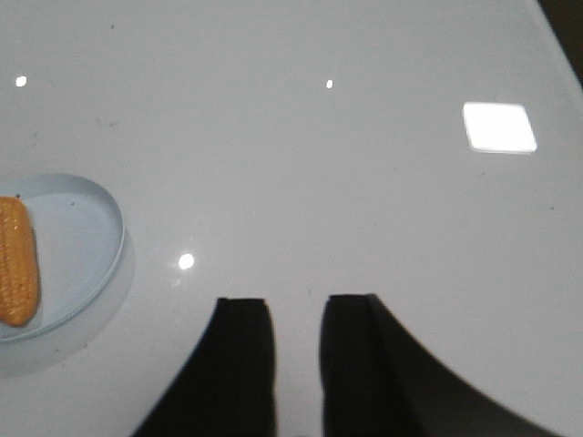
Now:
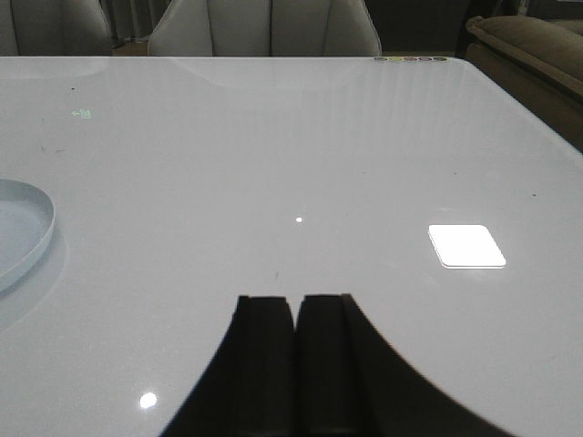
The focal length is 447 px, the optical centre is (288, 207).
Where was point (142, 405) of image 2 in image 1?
hidden
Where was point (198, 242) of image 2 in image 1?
[245, 250]
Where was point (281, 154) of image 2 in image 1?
[319, 139]
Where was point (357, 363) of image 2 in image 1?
on the gripper
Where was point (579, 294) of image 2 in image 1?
[566, 327]
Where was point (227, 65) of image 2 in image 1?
out of view
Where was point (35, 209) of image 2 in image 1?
[104, 205]
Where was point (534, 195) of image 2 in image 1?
[554, 206]
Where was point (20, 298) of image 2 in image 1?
[107, 303]
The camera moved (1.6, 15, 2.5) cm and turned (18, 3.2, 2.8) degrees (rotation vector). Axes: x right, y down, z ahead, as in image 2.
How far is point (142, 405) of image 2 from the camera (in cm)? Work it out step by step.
Same point in image 1: hidden, so can't triangulate
Depth by eye ≈ 25.9 cm
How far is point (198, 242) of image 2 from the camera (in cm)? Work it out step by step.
Same point in image 1: (245, 250)
Lens distortion: small
Corrected for the turn = (245, 250) rotated by (-18, -3.2, -2.8) degrees = (221, 405)
Parallax in y = 405 − 242 = 163 px
Pixels from centre = 405 − 207 = 198 px
Depth = (focal length × move down − pixels from centre × move ahead) / parallax = (447 × 15 − 198 × 2.5) / 163 = (6705 − 495) / 163 = 6210 / 163 = 38.1 cm
